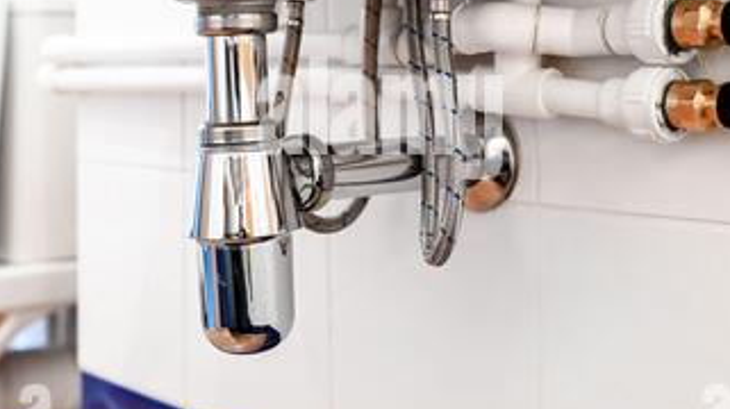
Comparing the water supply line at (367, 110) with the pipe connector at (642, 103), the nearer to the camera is the pipe connector.
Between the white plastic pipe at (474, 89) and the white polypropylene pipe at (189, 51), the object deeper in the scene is the white polypropylene pipe.
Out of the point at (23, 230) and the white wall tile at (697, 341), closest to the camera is the white wall tile at (697, 341).
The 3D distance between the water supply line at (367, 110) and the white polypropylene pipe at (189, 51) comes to 0.228 m.
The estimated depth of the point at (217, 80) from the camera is 0.917 m.
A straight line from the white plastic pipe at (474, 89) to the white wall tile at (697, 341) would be 0.200 m long.
